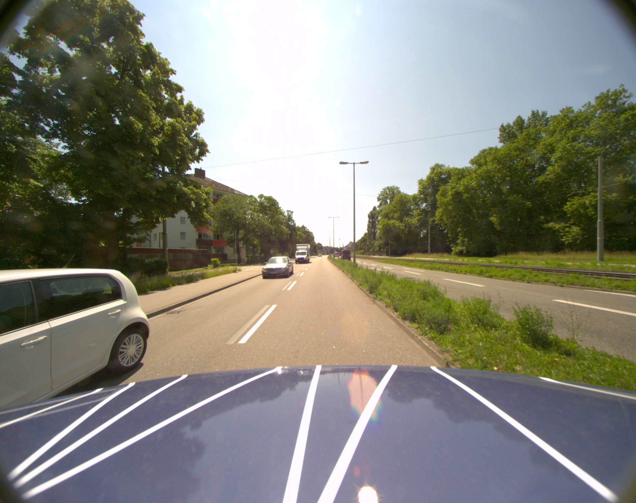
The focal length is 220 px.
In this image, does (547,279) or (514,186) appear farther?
(514,186)

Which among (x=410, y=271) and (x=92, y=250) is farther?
(x=410, y=271)

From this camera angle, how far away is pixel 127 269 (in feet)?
44.0

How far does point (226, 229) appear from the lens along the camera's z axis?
30.4m

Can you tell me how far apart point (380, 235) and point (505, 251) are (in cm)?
3921

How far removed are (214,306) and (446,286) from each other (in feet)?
33.0

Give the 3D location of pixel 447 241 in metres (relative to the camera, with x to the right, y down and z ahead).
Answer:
(32.48, -3.16, 56.56)

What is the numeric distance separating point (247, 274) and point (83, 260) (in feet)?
29.3

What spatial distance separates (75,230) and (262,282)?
8.73 meters

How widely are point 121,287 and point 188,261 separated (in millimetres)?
24270

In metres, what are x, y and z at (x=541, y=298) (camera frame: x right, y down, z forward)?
(7.72, 1.56, 7.77)

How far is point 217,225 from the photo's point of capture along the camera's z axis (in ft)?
118

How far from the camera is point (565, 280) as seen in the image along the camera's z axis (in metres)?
10.0

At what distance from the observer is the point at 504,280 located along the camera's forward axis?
510 inches

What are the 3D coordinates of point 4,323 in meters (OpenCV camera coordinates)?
(-3.01, 0.66, 2.13)

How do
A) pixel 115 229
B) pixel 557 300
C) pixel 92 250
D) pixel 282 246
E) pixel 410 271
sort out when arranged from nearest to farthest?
1. pixel 557 300
2. pixel 92 250
3. pixel 115 229
4. pixel 410 271
5. pixel 282 246

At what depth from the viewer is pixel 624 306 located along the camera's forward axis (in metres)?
6.60

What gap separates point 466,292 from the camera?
9047 mm

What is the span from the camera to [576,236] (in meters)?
28.8

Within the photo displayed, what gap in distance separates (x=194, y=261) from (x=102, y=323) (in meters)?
25.7

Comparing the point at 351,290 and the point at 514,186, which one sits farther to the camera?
the point at 514,186

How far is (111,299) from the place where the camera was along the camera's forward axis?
2.97m

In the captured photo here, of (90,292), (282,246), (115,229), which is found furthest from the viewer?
(282,246)
